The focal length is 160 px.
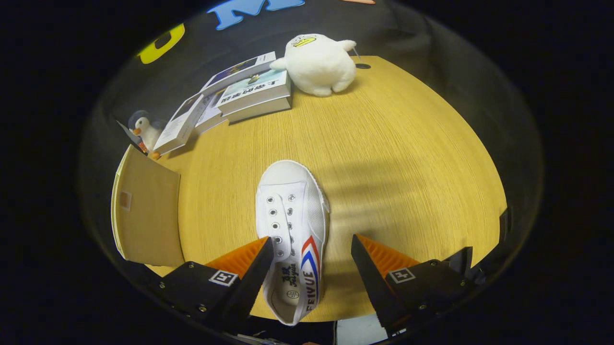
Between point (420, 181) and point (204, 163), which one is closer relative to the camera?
point (420, 181)

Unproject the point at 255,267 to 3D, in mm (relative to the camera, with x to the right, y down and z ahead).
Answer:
(-42, 76, 94)

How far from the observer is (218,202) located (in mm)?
256

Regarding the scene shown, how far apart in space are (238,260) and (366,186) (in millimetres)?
189

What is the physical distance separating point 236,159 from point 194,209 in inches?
6.29

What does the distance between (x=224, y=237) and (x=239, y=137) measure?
236mm

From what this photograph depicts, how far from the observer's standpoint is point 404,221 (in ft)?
0.60

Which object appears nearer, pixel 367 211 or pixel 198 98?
pixel 367 211

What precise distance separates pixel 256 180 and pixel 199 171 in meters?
0.17

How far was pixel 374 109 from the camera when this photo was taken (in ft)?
0.86

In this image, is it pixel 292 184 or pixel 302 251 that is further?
pixel 292 184

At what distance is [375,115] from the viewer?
25.7cm

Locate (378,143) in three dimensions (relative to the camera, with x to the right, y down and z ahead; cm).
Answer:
(10.9, -6.5, 23.4)

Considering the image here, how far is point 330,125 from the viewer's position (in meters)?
0.27

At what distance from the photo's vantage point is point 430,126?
0.740 feet

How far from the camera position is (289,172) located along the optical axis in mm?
193

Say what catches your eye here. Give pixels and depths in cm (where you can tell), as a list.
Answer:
- wooden table [407, 143]: 22.3 cm
- white shoe [291, 230]: 15.9 cm
- brown box [146, 215]

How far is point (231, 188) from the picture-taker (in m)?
0.26
